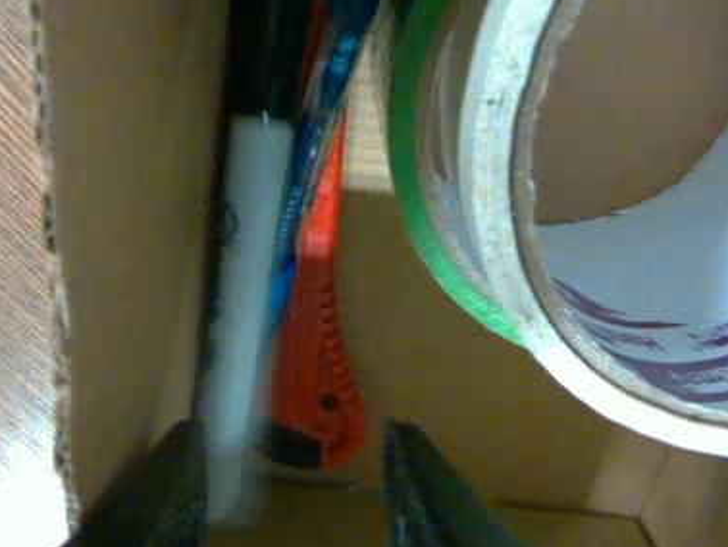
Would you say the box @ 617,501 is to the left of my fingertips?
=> No.
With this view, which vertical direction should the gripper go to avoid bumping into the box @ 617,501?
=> Up.
